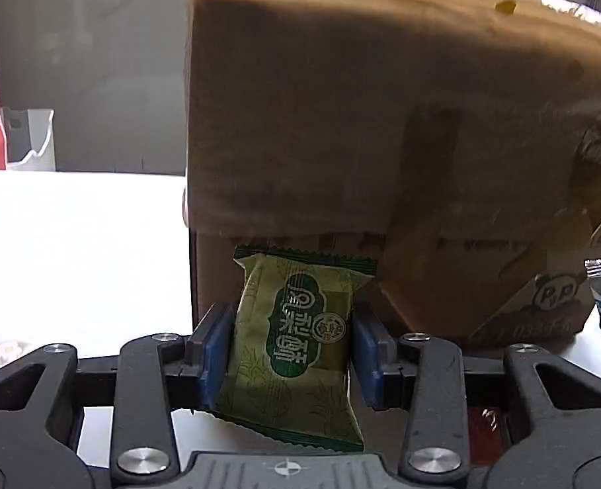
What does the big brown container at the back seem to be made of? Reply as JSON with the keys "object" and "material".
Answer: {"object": "big brown container", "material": "cardboard"}
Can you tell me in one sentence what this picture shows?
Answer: A black gripper holds a green wrapped snack with Chinese characters on it, in front of a brown cardboard box on a white table.
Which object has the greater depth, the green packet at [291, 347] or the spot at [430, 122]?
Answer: The spot at [430, 122].
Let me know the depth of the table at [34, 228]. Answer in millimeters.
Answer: About 396mm.
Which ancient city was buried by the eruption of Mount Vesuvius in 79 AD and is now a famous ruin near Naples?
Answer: Pompeii
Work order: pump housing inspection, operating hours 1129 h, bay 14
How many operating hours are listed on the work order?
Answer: 1129 h
